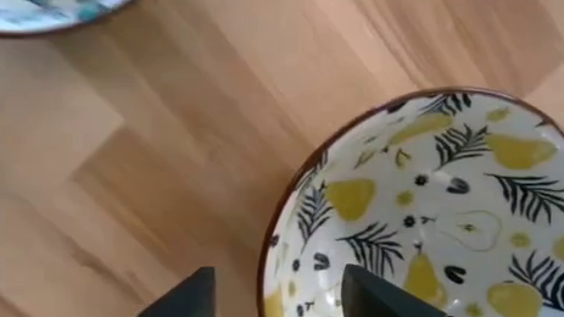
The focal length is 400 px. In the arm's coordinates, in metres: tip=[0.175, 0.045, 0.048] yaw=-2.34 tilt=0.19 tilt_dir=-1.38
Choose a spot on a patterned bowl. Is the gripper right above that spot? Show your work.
Patterned bowl: pixel (437, 215)
Spot straight below the gripper: (254, 229)
Gap right in the picture ≈ 0.076 m
Gap up in the picture ≈ 0.007 m
Picture right, in the arm's axes = (cos(yaw), sin(yaw)) = (cos(-2.34), sin(-2.34)) = (-0.696, -0.718)
Picture up, in the arm's axes = (-sin(yaw), cos(yaw)) = (0.718, -0.696)
Move = gap right × picture right + gap up × picture up = 0.076 × (-0.696, -0.718) + 0.007 × (0.718, -0.696) = (-0.048, -0.059) m
New position = tip + move = (0.175, 0.045) + (-0.048, -0.059) = (0.127, -0.014) m
Length of the move = √((-0.048)² + (-0.059)²) = 0.076 m
Lined up (within 0.02 m)? 0.076 ≥ 0.02, so no
